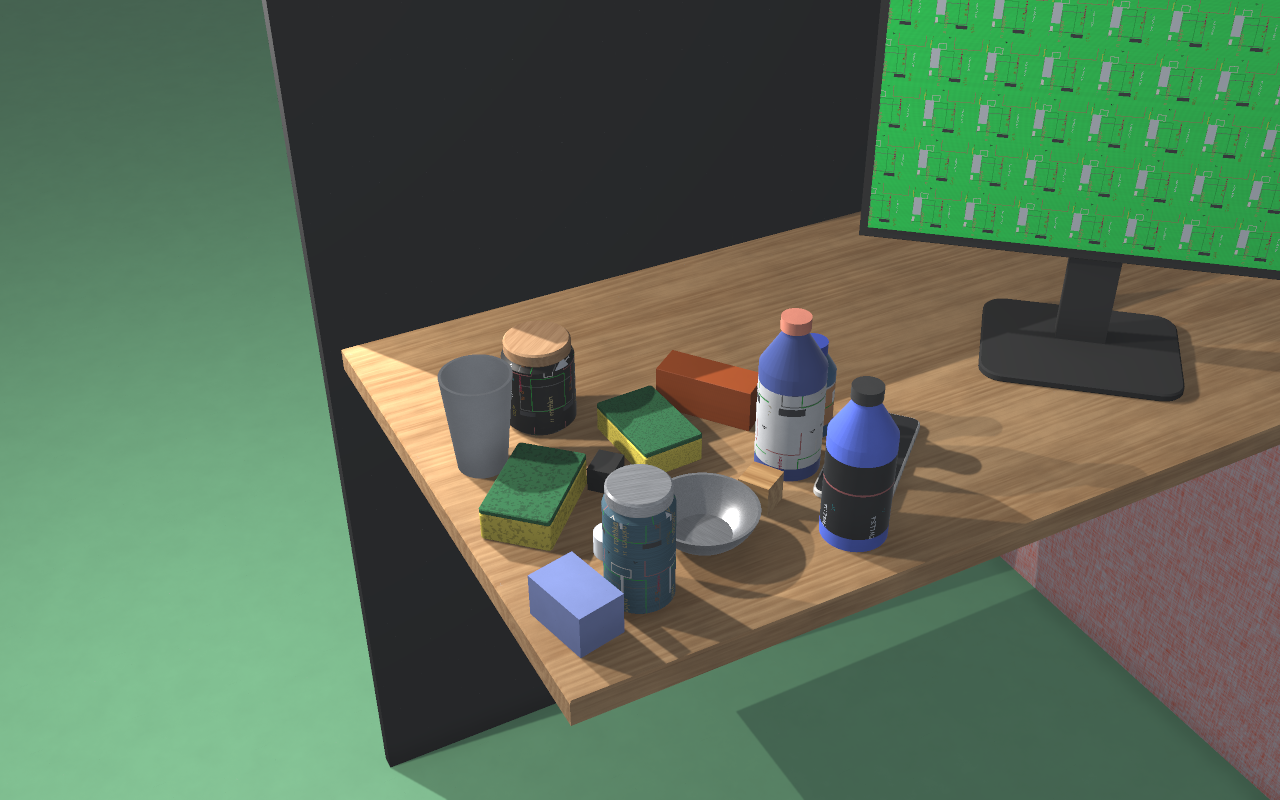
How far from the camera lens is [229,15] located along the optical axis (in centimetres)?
473.1

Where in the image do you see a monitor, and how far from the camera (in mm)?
[1080,162], 1468 mm

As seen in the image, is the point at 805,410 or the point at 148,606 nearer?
the point at 805,410

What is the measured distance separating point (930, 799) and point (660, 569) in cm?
100.4

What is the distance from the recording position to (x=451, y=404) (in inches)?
53.44

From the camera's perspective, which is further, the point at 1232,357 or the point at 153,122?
the point at 153,122

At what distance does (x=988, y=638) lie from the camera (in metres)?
2.299

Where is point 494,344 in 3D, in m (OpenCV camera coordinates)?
(-0.168, -0.064, 1.617)

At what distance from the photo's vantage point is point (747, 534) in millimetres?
1287

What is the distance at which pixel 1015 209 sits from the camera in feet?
4.971

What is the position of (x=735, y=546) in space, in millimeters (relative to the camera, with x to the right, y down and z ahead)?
(88, 135, 1294)

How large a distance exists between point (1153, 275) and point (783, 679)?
34.44 inches

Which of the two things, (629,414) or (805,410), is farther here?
(629,414)

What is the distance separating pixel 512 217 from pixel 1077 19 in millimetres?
679

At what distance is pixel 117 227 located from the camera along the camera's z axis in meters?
3.490

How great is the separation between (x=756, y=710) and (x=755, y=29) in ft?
3.421

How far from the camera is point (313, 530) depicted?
2.532 m

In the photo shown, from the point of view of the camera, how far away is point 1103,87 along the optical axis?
1.419 meters
